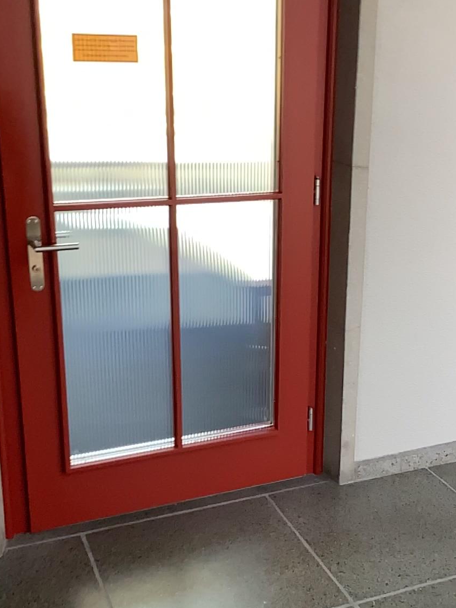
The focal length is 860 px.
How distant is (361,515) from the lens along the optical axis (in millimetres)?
3052

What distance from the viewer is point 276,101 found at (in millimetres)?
2842

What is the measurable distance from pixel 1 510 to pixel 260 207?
1.30 metres

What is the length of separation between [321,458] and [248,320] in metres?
0.65

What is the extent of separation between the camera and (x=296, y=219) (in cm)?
299

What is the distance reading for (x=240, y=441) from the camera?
317 cm

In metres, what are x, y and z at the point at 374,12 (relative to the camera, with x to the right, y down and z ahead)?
(0.48, -0.95, 2.79)

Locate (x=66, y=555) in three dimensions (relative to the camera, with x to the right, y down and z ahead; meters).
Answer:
(-0.52, 0.81, 2.82)

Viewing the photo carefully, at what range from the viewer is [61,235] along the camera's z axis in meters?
2.72

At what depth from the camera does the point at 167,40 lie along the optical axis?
2.64 metres

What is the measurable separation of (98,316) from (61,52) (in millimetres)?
823

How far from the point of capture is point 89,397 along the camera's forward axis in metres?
2.93

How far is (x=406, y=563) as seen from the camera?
2.75 metres

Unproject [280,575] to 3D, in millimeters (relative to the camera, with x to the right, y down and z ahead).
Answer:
(166, 853, 2703)

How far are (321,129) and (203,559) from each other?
4.82ft

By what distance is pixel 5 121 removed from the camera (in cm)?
258
